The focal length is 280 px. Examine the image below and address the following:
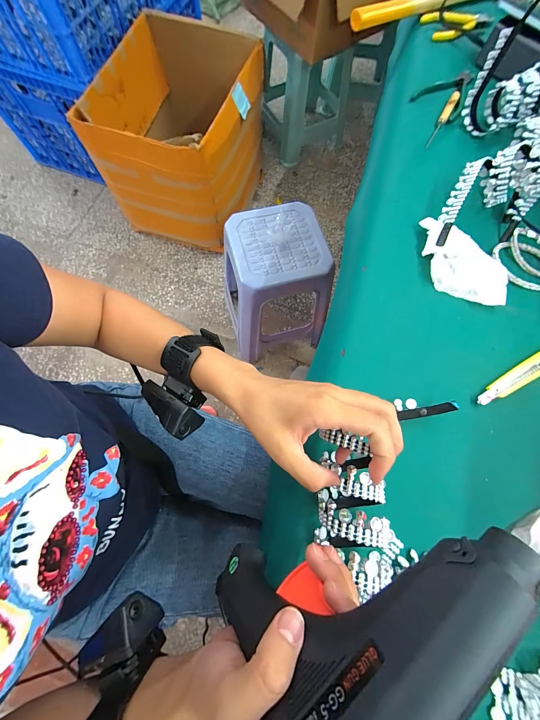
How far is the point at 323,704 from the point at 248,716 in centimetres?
3.6

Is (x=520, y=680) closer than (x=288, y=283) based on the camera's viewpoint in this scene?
Yes

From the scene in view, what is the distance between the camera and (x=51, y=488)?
20.6 centimetres

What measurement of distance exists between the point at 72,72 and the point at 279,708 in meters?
1.524

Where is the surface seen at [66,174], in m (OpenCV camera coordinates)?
(-0.988, -0.902, 1.368)

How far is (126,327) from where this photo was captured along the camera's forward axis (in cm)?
27.1

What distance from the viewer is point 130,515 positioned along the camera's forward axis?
0.343 meters

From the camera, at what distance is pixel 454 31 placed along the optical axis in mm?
490

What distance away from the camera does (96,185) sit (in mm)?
1348

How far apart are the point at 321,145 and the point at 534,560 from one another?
1.792 metres

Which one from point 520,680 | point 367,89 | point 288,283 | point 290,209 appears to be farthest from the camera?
point 367,89

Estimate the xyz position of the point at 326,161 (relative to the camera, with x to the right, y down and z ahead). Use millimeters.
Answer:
(299, -1048, 1486)

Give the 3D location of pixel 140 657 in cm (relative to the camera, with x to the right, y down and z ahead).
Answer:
(-9.3, 21.4, 20.3)

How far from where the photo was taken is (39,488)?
19.8 cm

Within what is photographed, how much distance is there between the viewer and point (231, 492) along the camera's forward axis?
0.386m

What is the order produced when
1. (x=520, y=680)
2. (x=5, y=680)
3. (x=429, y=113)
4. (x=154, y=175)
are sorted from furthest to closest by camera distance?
(x=154, y=175) → (x=429, y=113) → (x=520, y=680) → (x=5, y=680)

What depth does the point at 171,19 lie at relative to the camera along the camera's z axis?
1.054 m

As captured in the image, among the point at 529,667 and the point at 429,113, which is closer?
the point at 529,667

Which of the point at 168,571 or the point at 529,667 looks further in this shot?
the point at 168,571

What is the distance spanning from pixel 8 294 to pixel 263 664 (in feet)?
0.852

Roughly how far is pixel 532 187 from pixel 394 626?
0.436 metres

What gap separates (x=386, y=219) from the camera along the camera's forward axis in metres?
0.369

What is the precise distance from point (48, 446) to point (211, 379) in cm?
12.3
